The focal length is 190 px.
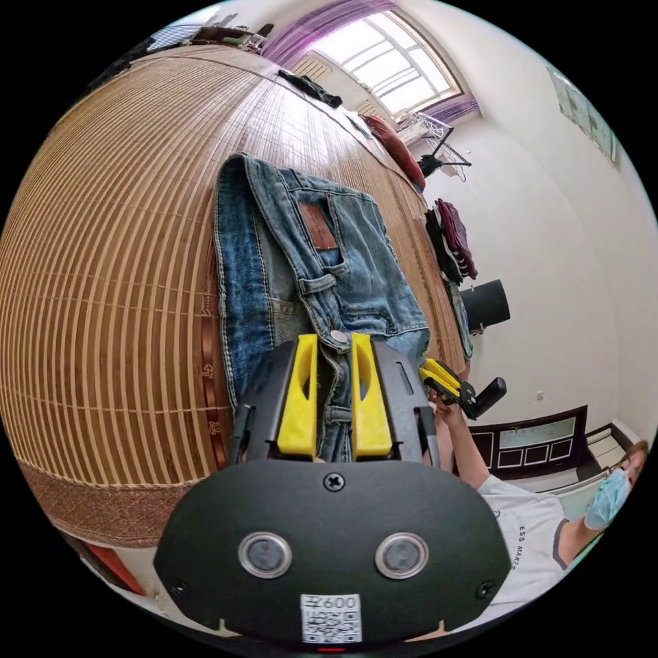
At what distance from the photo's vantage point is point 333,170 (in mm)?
433

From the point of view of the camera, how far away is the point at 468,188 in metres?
2.589

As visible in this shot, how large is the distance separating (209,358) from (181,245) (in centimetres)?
13.1

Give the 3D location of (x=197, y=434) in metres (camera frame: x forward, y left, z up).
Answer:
(0.143, 0.129, -0.094)

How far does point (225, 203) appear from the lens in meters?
0.197

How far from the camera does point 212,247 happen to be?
0.621 feet

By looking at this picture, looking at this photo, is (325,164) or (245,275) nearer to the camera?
(245,275)

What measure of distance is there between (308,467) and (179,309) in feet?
0.628

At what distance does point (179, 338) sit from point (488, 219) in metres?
4.364

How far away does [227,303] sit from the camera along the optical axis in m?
0.181

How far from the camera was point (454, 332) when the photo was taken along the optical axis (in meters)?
0.862

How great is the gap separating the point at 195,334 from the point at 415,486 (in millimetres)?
207

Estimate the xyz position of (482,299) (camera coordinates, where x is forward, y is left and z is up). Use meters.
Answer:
(2.066, -1.980, 0.486)

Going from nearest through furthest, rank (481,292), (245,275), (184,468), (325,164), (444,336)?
(184,468) < (245,275) < (325,164) < (444,336) < (481,292)

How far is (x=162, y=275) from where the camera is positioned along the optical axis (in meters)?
0.145

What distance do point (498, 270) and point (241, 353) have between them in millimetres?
3908

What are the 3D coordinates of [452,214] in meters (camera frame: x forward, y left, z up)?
(0.797, -0.641, 0.653)

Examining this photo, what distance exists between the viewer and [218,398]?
0.168 meters

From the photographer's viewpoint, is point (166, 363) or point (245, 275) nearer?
point (166, 363)

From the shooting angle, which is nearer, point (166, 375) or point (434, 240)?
point (166, 375)

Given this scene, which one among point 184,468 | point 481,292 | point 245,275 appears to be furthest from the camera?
point 481,292

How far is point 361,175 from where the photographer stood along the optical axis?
56.9 centimetres

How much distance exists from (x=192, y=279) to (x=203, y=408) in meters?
0.133
